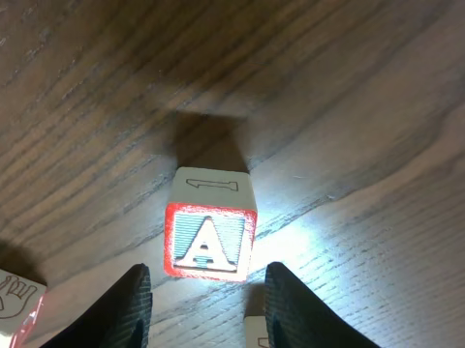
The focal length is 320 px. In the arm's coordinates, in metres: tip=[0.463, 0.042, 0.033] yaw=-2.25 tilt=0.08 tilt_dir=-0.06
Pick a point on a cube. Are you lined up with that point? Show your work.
Cube: pixel (210, 217)
Where the gripper would land: (205, 260)
Offset right in the image ≈ 0.001 m
Offset up in the image ≈ 0.016 m
Image right, in the arm's axes = (cos(yaw), sin(yaw)) = (cos(-2.25), sin(-2.25)) = (-0.628, -0.778)
Image up, in the arm's axes = (-sin(yaw), cos(yaw)) = (0.778, -0.628)
Move = offset right * image right + offset up * image up = 0.001 * (-0.628, -0.778) + 0.016 * (0.778, -0.628) = (0.012, -0.011) m
Goal = tip + move = (0.463, 0.042) + (0.012, -0.011) = (0.475, 0.031) m
Length of the move = sqrt(0.012^2 + (-0.011)^2) = 0.016 m
Lined up (within 0.02 m)? 0.016 < 0.02, so yes
